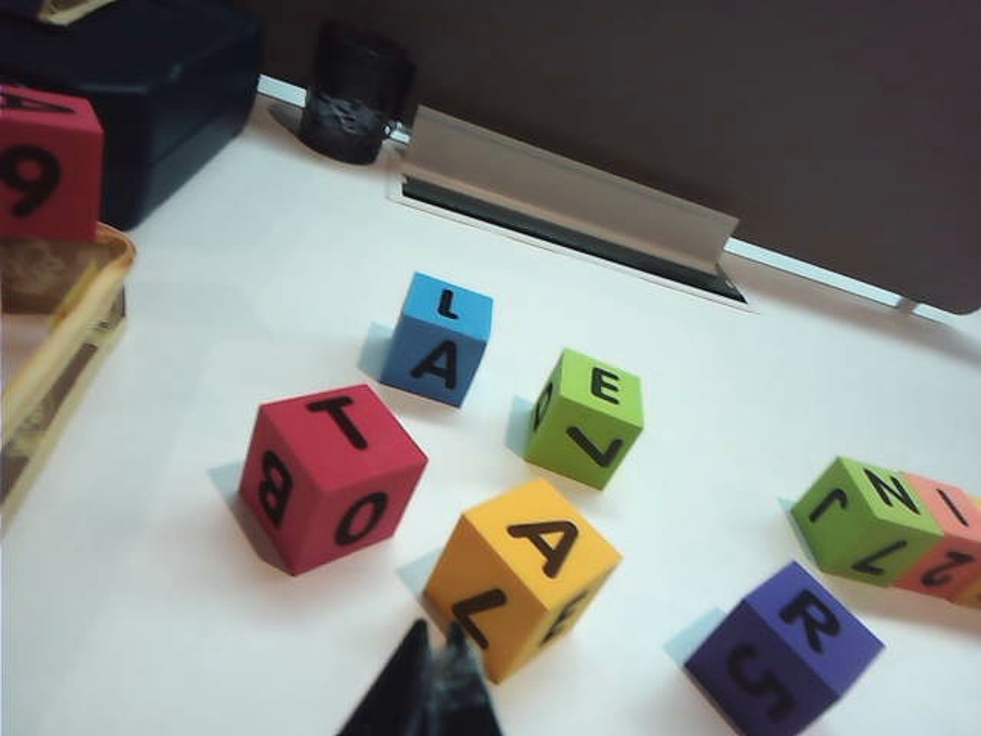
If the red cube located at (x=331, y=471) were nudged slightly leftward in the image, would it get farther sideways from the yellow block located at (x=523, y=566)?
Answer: yes
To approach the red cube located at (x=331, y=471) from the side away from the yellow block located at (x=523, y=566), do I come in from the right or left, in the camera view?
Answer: left
